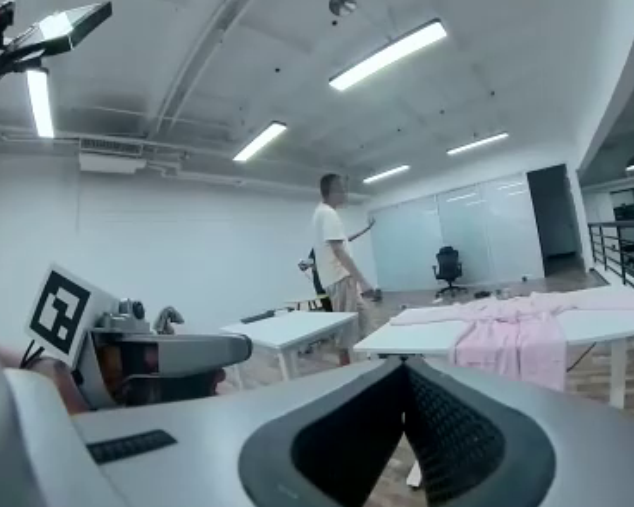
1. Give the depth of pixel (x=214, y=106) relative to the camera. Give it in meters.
3.648 m
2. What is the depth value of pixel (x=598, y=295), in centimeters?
65.9 cm
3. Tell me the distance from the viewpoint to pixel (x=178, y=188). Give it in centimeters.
464.9 cm
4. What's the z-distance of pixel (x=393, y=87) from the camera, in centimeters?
342.1 cm
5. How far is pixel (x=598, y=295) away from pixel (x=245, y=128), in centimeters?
506.1 cm
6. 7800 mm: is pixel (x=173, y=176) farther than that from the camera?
No
